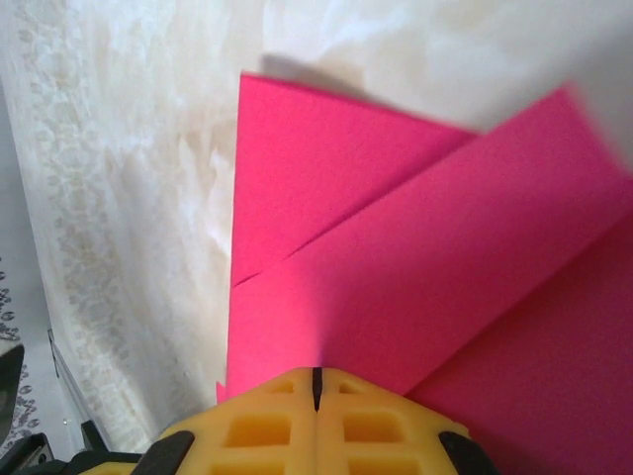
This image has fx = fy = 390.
Operator: Which is closest to the camera between pixel column 428, row 171 and pixel column 142, row 195?
Robot: Pixel column 428, row 171, I think.
Operator: Distance of pixel column 403, row 427 from the lens in inches?
Robot: It's 2.6 inches away.
Operator: How far away does pixel column 369, row 124 sit from the point where this was shot in inches?
Robot: Pixel column 369, row 124 sits about 2.8 inches away.
